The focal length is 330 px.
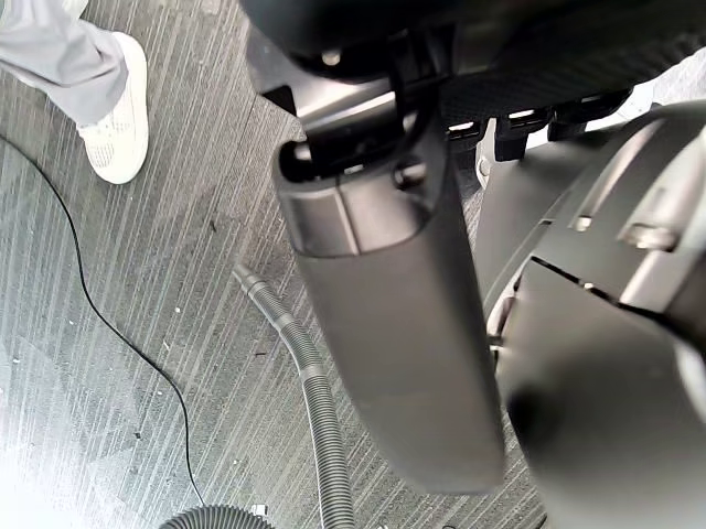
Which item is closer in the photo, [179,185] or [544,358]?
[544,358]

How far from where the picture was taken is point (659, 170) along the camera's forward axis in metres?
0.061

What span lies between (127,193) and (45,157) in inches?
8.02

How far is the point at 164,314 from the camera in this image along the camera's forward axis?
75.4 cm

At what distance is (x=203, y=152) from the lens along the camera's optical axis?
68.1 cm

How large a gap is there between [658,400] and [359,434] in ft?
2.610

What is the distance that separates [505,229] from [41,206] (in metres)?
0.999

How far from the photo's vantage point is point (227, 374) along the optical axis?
0.765 m

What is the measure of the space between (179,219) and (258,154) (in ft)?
0.738

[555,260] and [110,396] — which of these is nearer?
[555,260]

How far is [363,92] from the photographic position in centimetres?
4.5

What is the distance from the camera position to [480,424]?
0.062m

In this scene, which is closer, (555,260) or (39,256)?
(555,260)

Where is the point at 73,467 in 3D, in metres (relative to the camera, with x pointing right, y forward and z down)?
(-0.773, 0.871, 0.538)

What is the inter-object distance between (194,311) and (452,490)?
0.780m

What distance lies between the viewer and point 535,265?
3.09 inches

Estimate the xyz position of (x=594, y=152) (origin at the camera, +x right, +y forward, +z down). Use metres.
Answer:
(0.066, 0.094, -0.033)

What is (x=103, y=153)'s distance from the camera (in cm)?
66.2

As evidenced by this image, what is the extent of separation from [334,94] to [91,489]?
1271 mm

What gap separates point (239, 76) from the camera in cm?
65.0

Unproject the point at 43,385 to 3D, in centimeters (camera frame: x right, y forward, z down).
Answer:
(-81.1, 83.2, 30.0)
